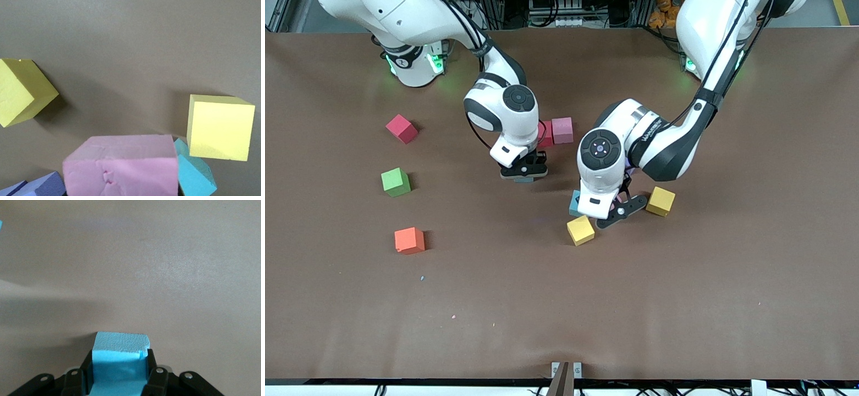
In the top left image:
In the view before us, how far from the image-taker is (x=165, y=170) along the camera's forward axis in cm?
10.9

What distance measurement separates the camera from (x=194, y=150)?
0.755ft

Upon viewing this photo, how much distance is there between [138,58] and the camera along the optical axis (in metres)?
0.293

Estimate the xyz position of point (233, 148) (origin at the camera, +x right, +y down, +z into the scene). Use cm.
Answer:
(10.7, 5.3, 22.1)

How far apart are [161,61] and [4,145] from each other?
0.276 metres

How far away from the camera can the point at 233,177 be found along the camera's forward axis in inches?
11.28

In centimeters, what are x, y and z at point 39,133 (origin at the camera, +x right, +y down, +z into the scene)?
(-13.8, 5.4, 33.7)

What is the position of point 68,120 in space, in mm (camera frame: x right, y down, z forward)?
(-90, 33, 324)

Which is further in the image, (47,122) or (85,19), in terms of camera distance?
(47,122)

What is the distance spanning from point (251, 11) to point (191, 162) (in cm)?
19.1

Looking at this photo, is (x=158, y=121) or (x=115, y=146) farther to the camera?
(x=158, y=121)

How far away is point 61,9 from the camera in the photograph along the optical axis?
12.00 inches

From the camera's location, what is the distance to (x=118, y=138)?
15.1cm

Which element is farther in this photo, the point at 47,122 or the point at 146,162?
the point at 47,122

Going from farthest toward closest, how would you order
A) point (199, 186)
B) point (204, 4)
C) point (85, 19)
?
1. point (85, 19)
2. point (204, 4)
3. point (199, 186)

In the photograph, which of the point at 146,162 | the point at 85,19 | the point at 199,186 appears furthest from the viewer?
the point at 85,19

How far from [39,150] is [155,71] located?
0.703 ft

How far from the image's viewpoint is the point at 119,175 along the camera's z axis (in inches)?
4.44

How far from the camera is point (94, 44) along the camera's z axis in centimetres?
30.2

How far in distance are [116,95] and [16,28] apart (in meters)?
0.170

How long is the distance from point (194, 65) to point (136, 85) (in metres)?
0.079

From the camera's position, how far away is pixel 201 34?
0.273 meters
